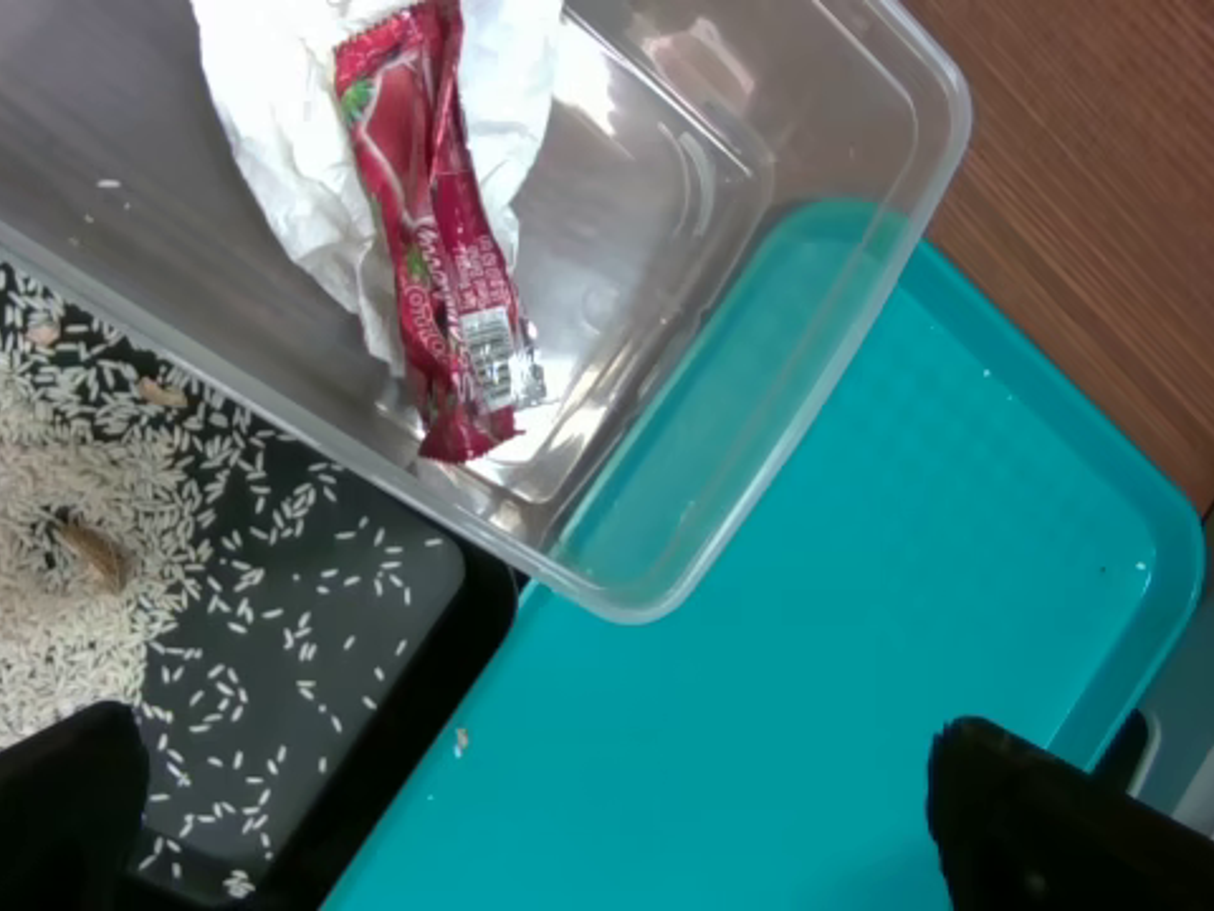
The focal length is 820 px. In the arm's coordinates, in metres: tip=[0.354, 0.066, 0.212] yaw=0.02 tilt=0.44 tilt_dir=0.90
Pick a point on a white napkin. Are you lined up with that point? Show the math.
White napkin: at (271, 39)
Going straight down, the gripper lands at: (369, 482)
Gap right in the image ≈ -0.029 m
Gap up in the image ≈ 0.137 m
Image right, in the arm's axes = (cos(yaw), sin(yaw)) = (cos(0.02), sin(0.02)) = (1.000, 0.020)
Image up, in the arm's axes = (-sin(yaw), cos(yaw)) = (-0.020, 1.000)
Move = gap right × image right + gap up × image up = -0.029 × (1.000, 0.020) + 0.137 × (-0.020, 1.000) = (-0.032, 0.136) m
New position = tip + move = (0.354, 0.066) + (-0.032, 0.136) = (0.322, 0.202) m
Length of the move = √((-0.032)² + 0.136²) = 0.140 m
Lined up (within 0.02 m)? 0.140 ≥ 0.02, so no
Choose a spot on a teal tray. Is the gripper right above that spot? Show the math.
Teal tray: at (957, 578)
Going straight down, the gripper lands at: (369, 482)
Gap right in the image ≈ 0.268 m
Gap up in the image ≈ -0.054 m
Image right, in the arm's axes = (cos(yaw), sin(yaw)) = (cos(0.02), sin(0.02)) = (1.000, 0.020)
Image up, in the arm's axes = (-sin(yaw), cos(yaw)) = (-0.020, 1.000)
Move = gap right × image right + gap up × image up = 0.268 × (1.000, 0.020) + (-0.054) × (-0.020, 1.000) = (0.269, -0.049) m
New position = tip + move = (0.354, 0.066) + (0.269, -0.049) = (0.623, 0.017) m
Length of the move = √(0.269² + (-0.049)²) = 0.273 m
Lined up (within 0.02 m)? 0.273 ≥ 0.02, so no
